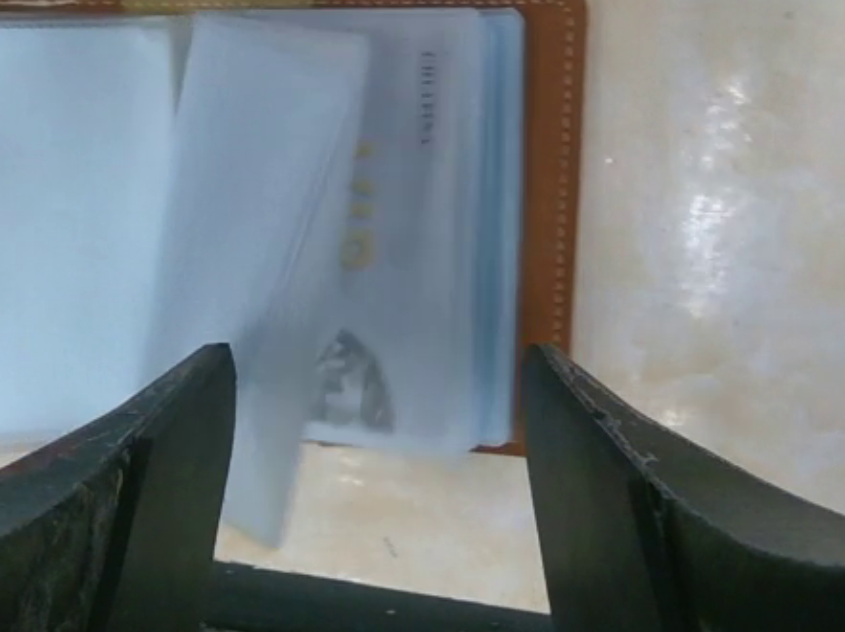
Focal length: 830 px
sideways offset of the card holder at [552, 6] from fingertips: right by 3.7cm
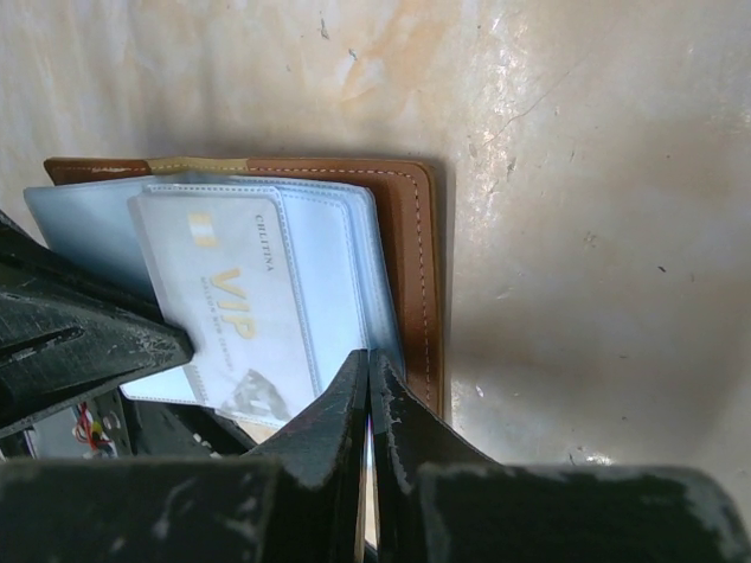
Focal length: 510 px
sideways offset of the thin silvery rectangular credit card at [209, 236] from fingertips: left by 5.1cm
